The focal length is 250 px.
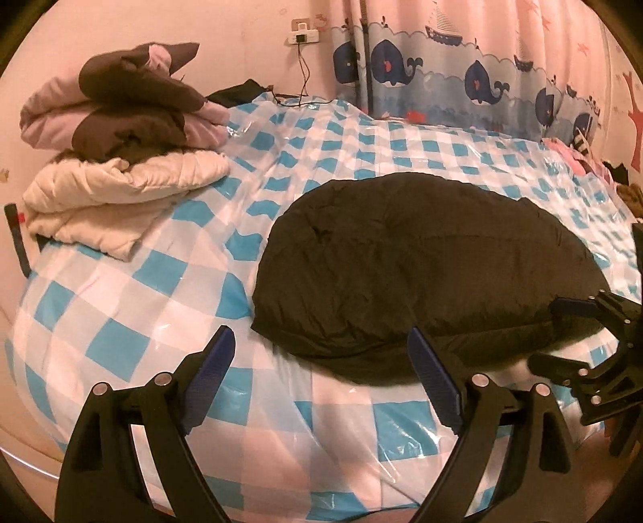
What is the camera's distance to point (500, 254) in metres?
0.246

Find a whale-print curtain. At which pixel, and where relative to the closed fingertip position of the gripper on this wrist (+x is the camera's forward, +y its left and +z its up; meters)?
(461, 81), offset (0.649, -0.655, 0.861)

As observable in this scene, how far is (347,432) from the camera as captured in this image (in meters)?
0.196

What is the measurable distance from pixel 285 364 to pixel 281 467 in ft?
0.375

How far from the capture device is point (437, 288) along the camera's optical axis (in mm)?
235

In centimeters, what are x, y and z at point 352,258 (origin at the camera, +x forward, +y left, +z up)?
(28.5, -3.8, 0.3)

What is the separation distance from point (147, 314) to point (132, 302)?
0.023 meters

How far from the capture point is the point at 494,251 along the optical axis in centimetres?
25.0

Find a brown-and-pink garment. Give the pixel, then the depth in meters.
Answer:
[133, 108], 0.208 meters

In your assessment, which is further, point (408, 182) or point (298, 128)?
point (298, 128)

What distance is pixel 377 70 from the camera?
82.5 cm

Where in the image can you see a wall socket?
[302, 36]

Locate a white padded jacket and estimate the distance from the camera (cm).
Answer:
[120,188], 18.8 cm

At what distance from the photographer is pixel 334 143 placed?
69.0 cm

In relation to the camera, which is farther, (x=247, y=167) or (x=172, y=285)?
(x=247, y=167)

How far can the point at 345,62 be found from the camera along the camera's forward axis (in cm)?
85.9

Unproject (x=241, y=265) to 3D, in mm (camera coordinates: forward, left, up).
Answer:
(320, 104, -6)

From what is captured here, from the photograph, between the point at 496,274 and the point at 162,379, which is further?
the point at 496,274

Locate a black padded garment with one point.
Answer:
[422, 274]

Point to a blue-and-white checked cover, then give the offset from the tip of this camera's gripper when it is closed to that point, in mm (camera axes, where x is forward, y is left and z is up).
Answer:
(120, 302), offset (63, 205, -8)

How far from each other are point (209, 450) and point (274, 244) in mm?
252

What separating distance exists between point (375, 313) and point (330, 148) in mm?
581

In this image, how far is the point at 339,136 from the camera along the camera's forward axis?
71.8cm
